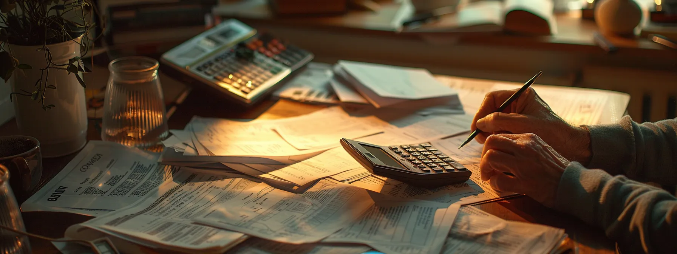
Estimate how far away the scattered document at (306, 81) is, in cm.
123.7
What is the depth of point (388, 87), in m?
1.18
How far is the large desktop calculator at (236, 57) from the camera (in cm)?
117.0
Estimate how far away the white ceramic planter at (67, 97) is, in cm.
82.2
